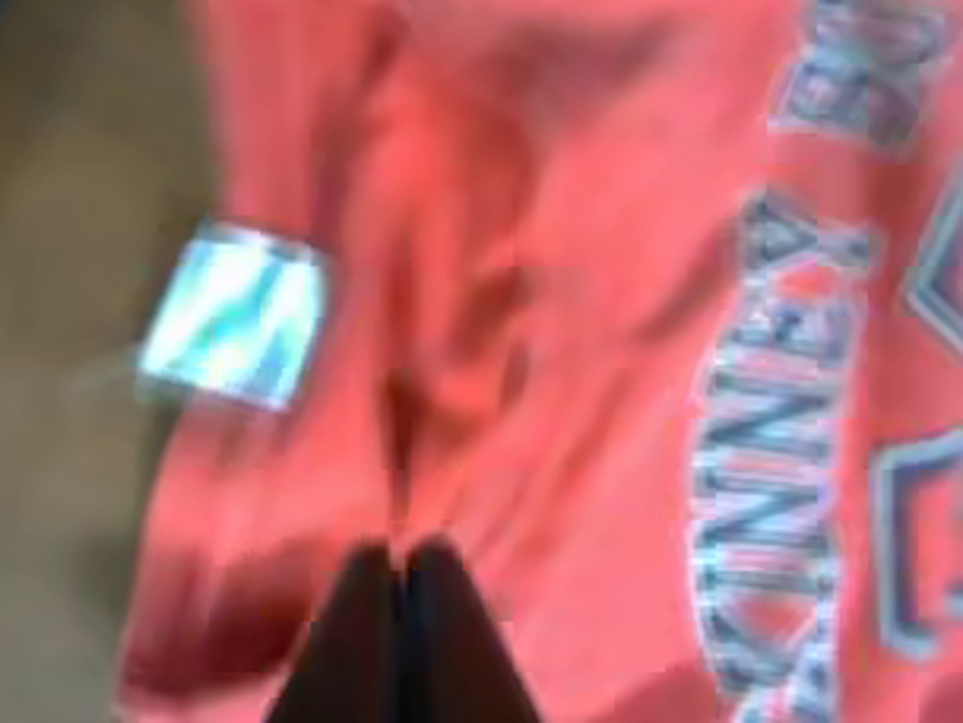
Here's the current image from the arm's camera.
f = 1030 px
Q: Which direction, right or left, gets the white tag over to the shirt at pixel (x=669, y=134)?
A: Right
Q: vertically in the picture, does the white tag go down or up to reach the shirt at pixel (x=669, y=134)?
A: Up
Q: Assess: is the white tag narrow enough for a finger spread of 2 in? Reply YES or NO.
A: YES
